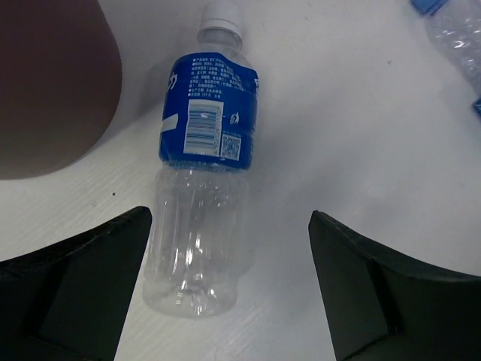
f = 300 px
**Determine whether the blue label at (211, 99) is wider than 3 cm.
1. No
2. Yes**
2.

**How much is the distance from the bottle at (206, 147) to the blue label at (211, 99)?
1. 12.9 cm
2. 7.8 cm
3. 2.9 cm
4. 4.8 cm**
3.

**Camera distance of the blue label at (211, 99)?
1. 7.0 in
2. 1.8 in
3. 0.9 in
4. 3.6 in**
1.

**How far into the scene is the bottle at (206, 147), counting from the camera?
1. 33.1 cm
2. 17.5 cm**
2.

